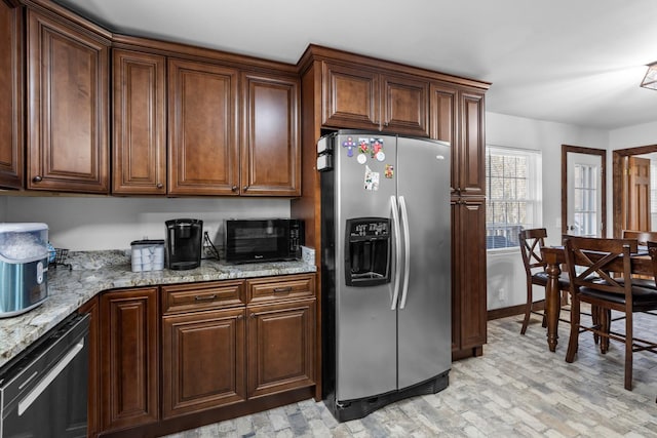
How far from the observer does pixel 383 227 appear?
7.14ft

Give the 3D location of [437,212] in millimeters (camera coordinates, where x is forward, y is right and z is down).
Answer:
(2369, 771, -43)

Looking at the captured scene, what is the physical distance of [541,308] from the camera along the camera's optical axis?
4254 millimetres

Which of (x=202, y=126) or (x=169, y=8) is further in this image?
(x=202, y=126)

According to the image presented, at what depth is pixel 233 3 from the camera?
5.93 feet

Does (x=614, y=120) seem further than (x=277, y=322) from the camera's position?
Yes

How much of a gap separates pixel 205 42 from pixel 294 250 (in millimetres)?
1537

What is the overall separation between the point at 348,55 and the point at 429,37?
541mm

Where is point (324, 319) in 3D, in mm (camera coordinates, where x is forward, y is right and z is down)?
(2279, -24, 683)

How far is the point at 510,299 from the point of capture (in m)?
4.02

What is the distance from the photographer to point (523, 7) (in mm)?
1891

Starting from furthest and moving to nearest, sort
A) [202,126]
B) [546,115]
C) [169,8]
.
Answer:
[546,115], [202,126], [169,8]

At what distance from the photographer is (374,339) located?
2.17 m

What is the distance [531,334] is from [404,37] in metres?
3.12

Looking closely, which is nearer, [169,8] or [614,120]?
[169,8]

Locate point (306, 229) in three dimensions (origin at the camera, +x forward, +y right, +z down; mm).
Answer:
(2531, -166, 77)

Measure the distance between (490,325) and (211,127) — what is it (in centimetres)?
345

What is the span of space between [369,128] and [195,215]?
58.5 inches

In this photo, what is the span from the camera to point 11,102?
1556 mm

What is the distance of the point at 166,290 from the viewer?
196 cm

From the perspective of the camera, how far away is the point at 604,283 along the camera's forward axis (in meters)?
2.80

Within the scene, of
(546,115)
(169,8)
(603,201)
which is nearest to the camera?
(169,8)

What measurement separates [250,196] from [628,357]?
2955 mm
